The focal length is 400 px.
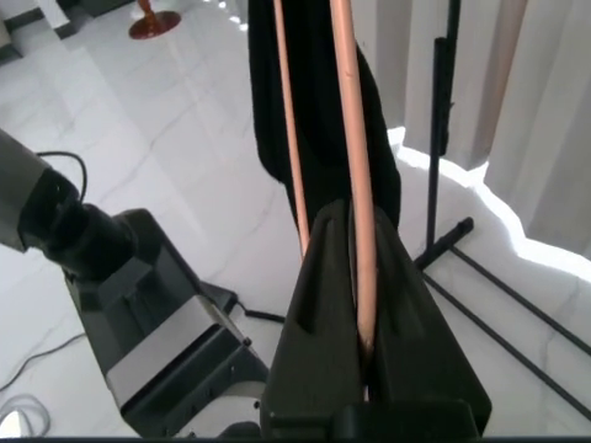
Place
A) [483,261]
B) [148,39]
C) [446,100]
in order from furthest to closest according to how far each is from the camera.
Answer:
[148,39] → [483,261] → [446,100]

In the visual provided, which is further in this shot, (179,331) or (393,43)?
(393,43)

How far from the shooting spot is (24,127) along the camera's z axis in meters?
2.281

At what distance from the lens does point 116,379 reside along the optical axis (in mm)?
457

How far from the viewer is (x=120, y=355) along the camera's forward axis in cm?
47.8

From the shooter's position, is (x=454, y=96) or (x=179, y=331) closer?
(x=179, y=331)

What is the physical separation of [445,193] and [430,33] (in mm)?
556

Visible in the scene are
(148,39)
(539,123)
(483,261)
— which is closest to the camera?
(539,123)

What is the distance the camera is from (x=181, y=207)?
166.0 centimetres

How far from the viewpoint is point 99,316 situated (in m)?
0.515

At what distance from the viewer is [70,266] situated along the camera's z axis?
0.508 meters

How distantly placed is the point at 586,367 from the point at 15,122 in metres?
2.881

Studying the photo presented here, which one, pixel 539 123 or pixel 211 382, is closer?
pixel 211 382

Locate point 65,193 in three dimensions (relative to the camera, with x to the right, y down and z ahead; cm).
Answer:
(-25.2, -3.1, 44.8)

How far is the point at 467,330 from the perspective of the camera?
1143 millimetres

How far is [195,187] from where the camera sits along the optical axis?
5.649ft

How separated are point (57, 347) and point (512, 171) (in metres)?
1.559

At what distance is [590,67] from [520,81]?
0.203 meters

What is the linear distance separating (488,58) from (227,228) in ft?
3.433

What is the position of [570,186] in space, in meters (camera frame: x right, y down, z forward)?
(0.744, -0.095, 1.037)

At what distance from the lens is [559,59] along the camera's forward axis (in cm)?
90.0

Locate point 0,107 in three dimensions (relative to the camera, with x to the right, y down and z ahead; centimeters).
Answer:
(-178.3, -69.0, 246.9)

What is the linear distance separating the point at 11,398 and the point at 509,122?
1.708 m
